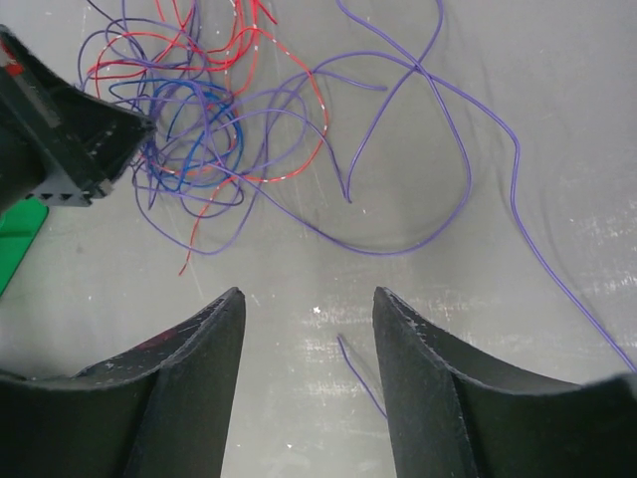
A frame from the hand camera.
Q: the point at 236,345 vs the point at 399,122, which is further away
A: The point at 399,122.
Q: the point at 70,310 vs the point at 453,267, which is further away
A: The point at 70,310.
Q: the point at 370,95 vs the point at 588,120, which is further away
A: The point at 370,95.
